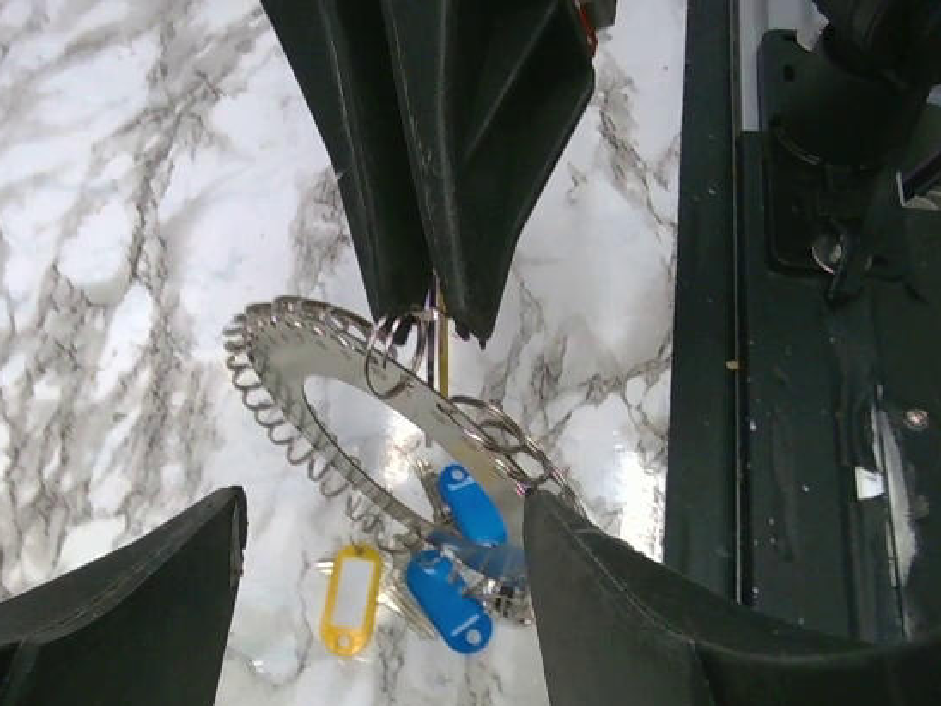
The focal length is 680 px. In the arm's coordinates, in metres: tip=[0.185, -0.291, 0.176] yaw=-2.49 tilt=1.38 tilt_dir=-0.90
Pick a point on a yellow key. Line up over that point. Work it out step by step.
Yellow key: pixel (351, 598)
Where the gripper would land: (426, 643)
Offset right in the image: about -0.033 m
Offset up in the image: about 0.019 m
Image right, in the arm's axes = (cos(yaw), sin(yaw)) = (cos(-2.49), sin(-2.49)) = (-0.795, -0.606)
Image up, in the arm's axes = (-sin(yaw), cos(yaw)) = (0.606, -0.795)
Move = offset right * image right + offset up * image up = -0.033 * (-0.795, -0.606) + 0.019 * (0.606, -0.795) = (0.038, 0.005) m
New position = tip + move = (0.185, -0.291) + (0.038, 0.005) = (0.223, -0.286) m
Distance to move = sqrt(0.038^2 + 0.005^2) = 0.038 m
Already lined up (within 0.02 m)? 0.038 >= 0.02, so no
